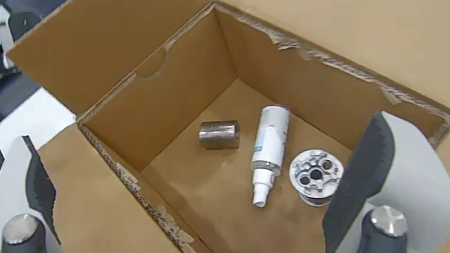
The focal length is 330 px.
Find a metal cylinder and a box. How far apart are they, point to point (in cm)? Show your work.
Metal cylinder: pixel (216, 134), depth ≈ 46.0 cm
Box: pixel (326, 34), depth ≈ 33.8 cm
Gap across the image ≈ 15.9 cm
Depth gap = 46.0 - 33.8 = 12.2 cm
Total distance = √(gap across the image² + depth gap²) = √(15.9² + 12.2²) = 20.0 cm
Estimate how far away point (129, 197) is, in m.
0.303
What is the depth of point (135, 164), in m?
0.487
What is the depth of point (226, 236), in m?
0.414
